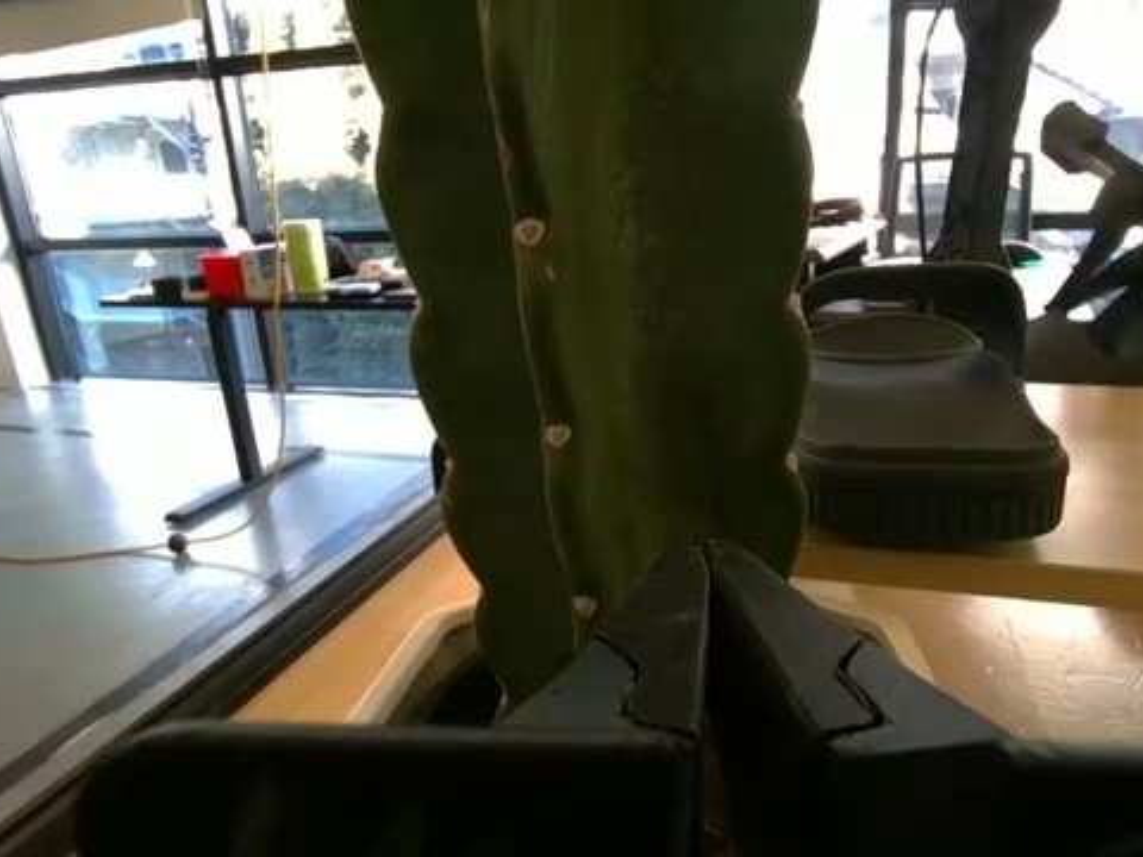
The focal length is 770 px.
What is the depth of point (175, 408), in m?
4.001
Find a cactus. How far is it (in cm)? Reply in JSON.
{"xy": [617, 163], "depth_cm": 10.2}
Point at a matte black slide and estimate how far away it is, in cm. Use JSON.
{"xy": [934, 465], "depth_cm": 20.3}
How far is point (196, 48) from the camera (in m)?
3.747
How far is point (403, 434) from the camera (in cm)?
358.1
